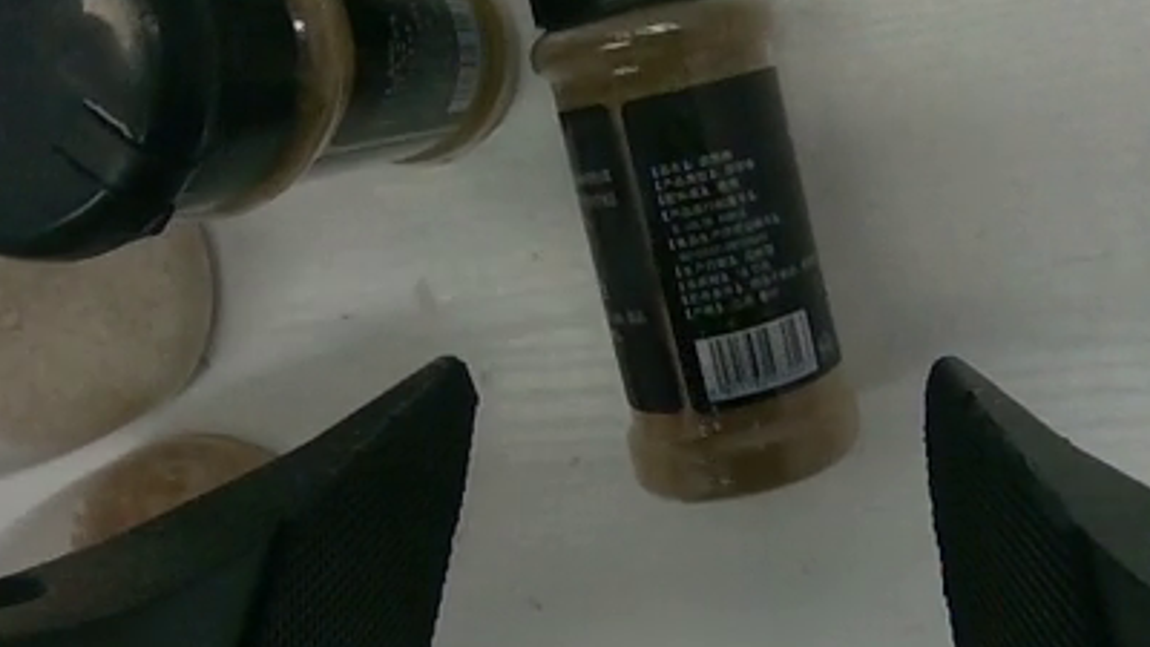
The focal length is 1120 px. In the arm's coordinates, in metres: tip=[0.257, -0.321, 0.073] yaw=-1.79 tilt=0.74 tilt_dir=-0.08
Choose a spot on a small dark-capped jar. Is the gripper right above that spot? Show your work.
Small dark-capped jar: pixel (79, 61)
Spot straight below the gripper: (708, 404)
Offset right in the image ≈ -0.048 m
Offset up in the image ≈ 0.047 m
Image right, in the arm's axes = (cos(yaw), sin(yaw)) = (cos(-1.79), sin(-1.79)) = (-0.217, -0.976)
Image up, in the arm's axes = (-sin(yaw), cos(yaw)) = (0.976, -0.217)
Move = offset right * image right + offset up * image up = -0.048 * (-0.217, -0.976) + 0.047 * (0.976, -0.217) = (0.056, 0.037) m
Target = tip + move = (0.257, -0.321) + (0.056, 0.037) = (0.313, -0.284) m
Distance to move = sqrt(0.056^2 + 0.037^2) = 0.067 m
Lined up (within 0.02 m)? 0.067 >= 0.02, so no
